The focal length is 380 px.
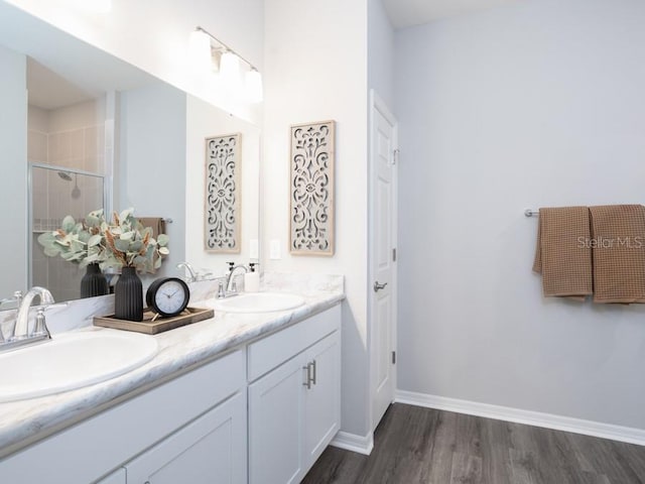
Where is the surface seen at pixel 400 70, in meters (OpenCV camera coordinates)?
(0.56, -1.22, 2.68)

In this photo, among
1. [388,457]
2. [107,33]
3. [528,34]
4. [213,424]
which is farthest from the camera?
[528,34]

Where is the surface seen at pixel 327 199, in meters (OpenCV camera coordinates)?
(0.03, -0.24, 2.11)

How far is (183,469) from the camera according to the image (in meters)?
1.01

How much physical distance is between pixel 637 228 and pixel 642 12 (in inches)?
48.5

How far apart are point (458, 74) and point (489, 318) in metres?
1.64

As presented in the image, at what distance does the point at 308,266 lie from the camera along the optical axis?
2.18 metres

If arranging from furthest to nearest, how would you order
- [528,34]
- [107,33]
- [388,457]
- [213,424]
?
[528,34] > [388,457] > [107,33] > [213,424]

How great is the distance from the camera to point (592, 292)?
216 centimetres

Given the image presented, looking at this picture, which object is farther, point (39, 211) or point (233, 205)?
point (233, 205)

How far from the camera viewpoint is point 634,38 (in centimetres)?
217

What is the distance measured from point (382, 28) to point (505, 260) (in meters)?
1.67

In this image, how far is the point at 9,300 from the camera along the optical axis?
1095 mm

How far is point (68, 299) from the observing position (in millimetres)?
1252

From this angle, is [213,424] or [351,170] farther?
[351,170]

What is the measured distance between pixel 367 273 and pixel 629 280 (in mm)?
1461

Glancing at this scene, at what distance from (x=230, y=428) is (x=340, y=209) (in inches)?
49.1

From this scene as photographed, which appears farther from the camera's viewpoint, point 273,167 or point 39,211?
point 273,167

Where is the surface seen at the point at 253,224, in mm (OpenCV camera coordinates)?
(-401, -102, 2191)

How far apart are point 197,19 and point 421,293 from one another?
82.5 inches

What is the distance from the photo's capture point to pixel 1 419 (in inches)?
25.6

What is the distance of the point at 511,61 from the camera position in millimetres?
2414

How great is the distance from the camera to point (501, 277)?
2.45 meters
